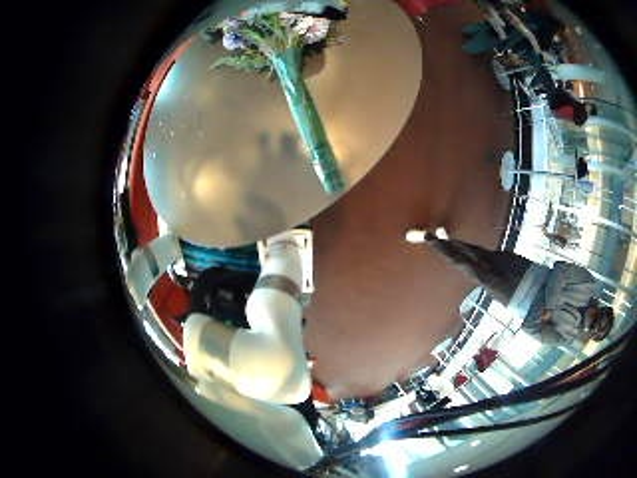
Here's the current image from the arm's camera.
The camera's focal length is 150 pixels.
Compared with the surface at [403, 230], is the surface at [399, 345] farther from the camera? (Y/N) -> Y.
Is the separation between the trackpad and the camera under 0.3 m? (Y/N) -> Not in frame.
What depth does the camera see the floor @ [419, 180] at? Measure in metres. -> 1.28 m.
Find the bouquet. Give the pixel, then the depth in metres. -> [299, 100], 0.18 m
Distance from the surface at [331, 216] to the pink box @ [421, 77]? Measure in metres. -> No pink box in this image.
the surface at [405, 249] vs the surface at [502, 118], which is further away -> The surface at [502, 118].
